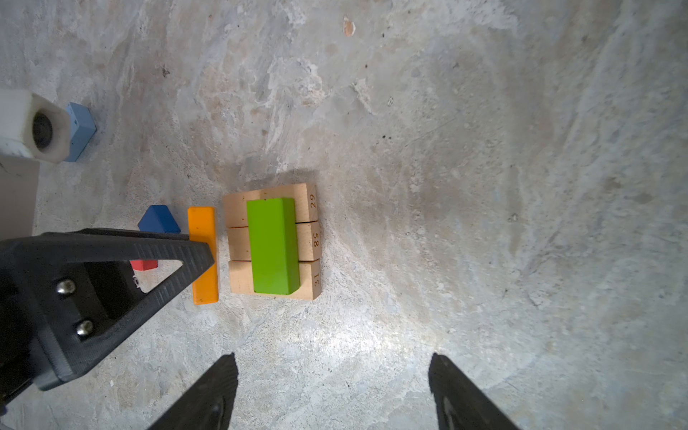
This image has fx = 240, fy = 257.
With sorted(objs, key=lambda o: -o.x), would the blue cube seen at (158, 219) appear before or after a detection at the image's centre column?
after
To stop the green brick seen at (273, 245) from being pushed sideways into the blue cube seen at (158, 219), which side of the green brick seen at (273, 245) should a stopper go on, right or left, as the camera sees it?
left
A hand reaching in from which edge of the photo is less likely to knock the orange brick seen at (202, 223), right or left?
right
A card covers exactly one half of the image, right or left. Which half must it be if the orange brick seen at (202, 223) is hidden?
left
